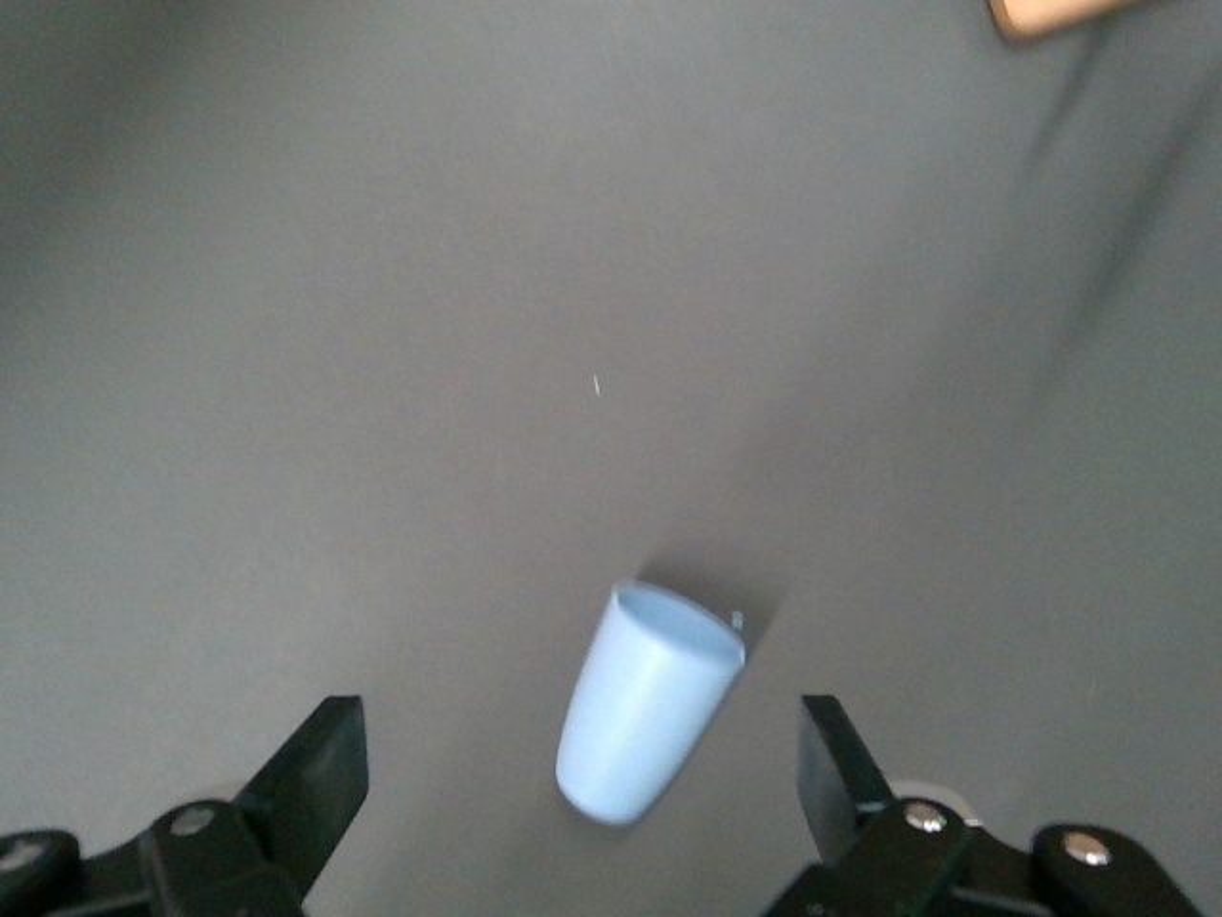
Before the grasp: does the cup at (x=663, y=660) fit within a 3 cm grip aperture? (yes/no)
no

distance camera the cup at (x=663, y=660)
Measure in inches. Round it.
15 in

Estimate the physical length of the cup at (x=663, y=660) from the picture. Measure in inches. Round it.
5 in

